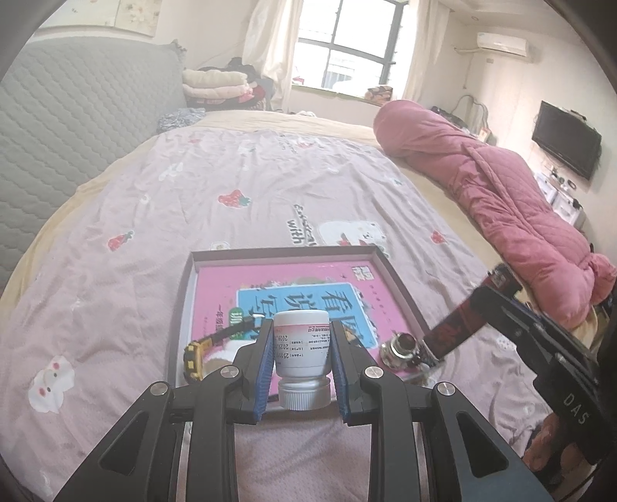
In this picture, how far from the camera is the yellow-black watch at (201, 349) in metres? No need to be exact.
0.22 m

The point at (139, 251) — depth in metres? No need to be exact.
0.33 m

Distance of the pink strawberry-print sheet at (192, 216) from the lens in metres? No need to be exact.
0.43 m

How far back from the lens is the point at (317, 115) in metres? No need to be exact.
2.44 m

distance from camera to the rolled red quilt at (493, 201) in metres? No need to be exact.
0.61 m

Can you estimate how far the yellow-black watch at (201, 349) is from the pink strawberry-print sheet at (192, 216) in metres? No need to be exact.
0.30 m

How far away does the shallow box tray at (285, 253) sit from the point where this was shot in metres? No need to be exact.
0.36 m

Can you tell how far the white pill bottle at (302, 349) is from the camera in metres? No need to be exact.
0.10 m

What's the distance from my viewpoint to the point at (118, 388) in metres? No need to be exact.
0.17 m

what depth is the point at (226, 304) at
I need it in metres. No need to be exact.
0.30 m

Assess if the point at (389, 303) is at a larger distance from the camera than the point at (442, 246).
no

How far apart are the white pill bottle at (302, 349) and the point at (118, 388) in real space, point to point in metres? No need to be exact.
0.23 m

